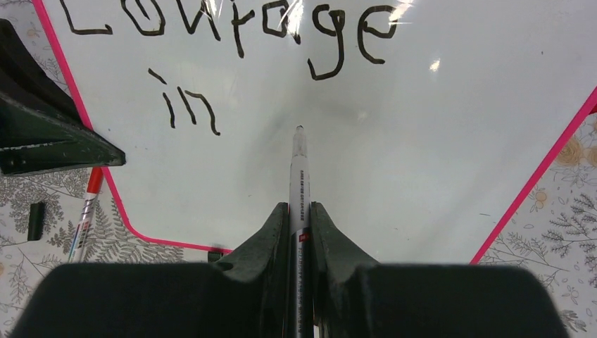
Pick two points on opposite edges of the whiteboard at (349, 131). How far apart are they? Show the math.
Physical span ≈ 34.7 cm
Edges: (96, 131), (573, 131)
Span in the image = 573 - 96 = 477 px
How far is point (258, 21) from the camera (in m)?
0.178
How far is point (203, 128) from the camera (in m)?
0.228
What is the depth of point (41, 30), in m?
0.370
